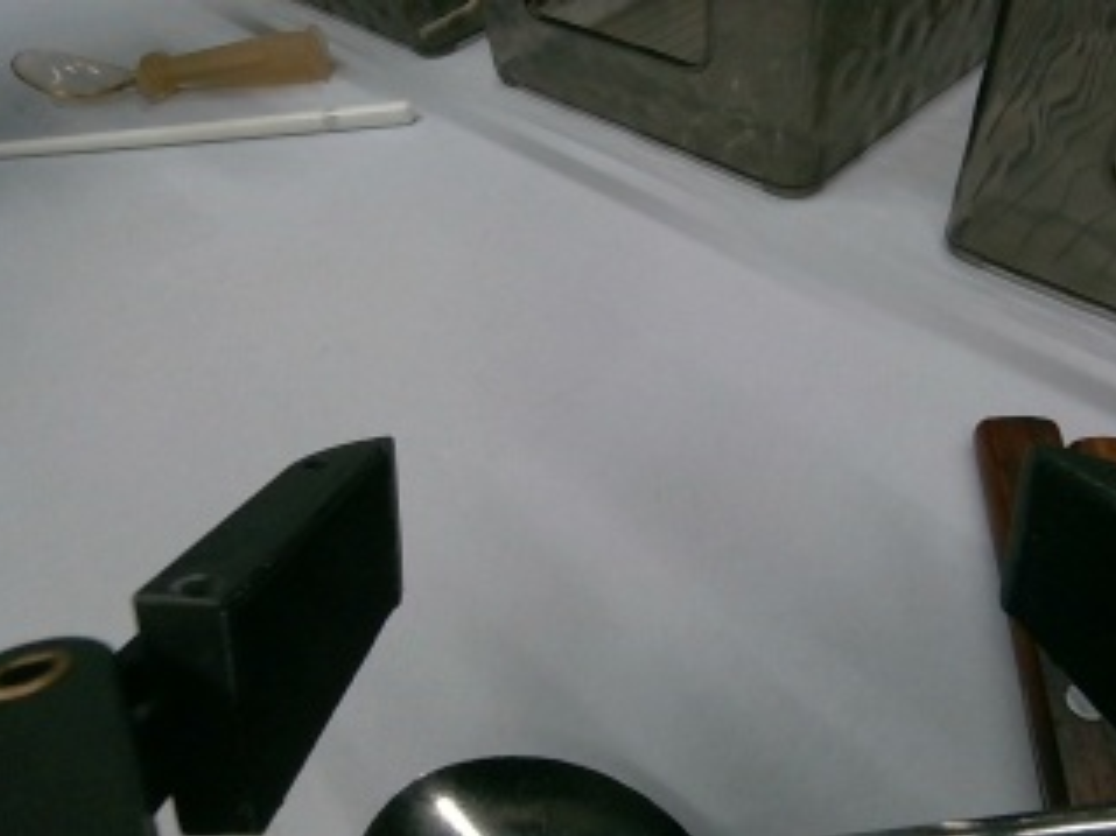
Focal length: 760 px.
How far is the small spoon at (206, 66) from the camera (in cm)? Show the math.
Actual size ≈ 13.3 cm
Endpoints: (27, 80), (330, 57)
Size in pixels = √((330 - 27)² + (80 - 57)²) = 304 px
Distance from the camera = focal length × actual size / size in pixels = 760 × 13.3 / 304 = 33.2 cm
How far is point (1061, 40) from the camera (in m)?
0.157
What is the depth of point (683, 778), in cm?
12.1
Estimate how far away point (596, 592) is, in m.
0.145
